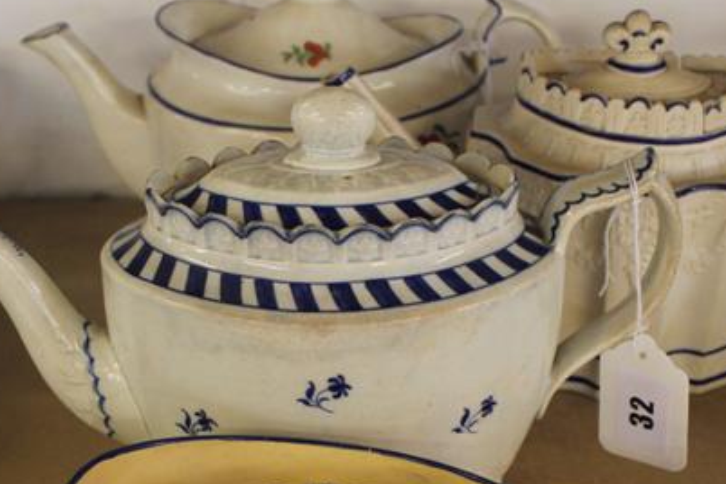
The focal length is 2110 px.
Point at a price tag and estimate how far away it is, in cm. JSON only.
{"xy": [643, 405], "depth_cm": 77.2}
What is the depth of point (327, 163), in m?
0.710
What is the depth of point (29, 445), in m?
0.845
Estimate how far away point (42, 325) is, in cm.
74.3
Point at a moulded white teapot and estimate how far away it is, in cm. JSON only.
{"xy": [327, 295], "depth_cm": 68.2}
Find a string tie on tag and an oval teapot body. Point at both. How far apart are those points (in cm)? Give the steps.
String tie on tag: pixel (636, 253), depth ≈ 75.5 cm
Oval teapot body: pixel (342, 353), depth ≈ 68.0 cm
Difference across the image ≈ 10.9 cm
Depth difference = 75.5 − 68.0 = 7.5 cm
Straight-line distance = √(difference across the image² + depth difference²) = √(10.9² + 7.5²) = 13.2 cm
